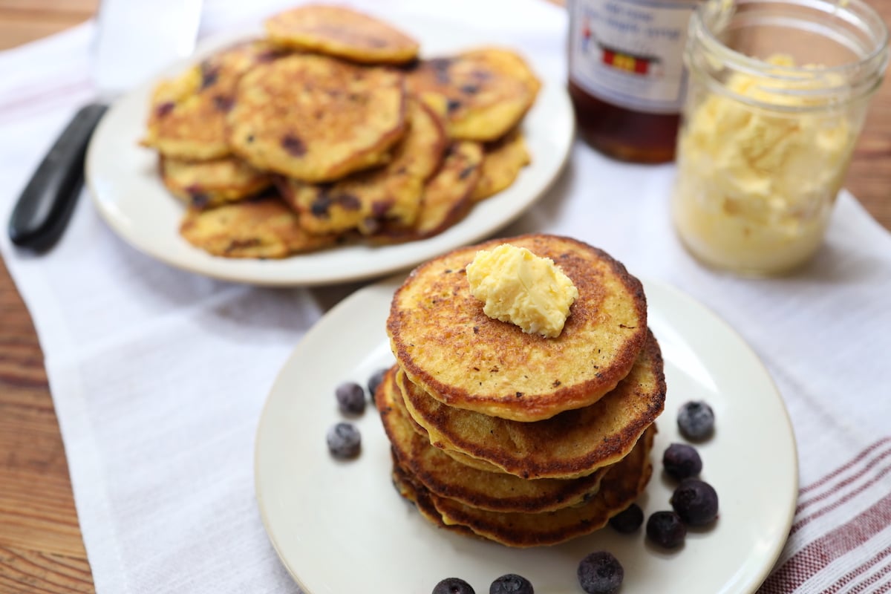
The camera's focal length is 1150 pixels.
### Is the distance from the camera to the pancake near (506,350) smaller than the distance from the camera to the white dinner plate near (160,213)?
yes

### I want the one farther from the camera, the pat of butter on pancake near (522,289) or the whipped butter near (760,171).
the whipped butter

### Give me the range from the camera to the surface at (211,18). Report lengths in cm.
76.8 cm

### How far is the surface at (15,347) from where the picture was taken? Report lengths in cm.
53.0 cm

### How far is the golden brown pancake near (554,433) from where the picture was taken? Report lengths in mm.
387 mm

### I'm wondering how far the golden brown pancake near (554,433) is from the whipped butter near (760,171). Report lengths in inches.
7.2 in

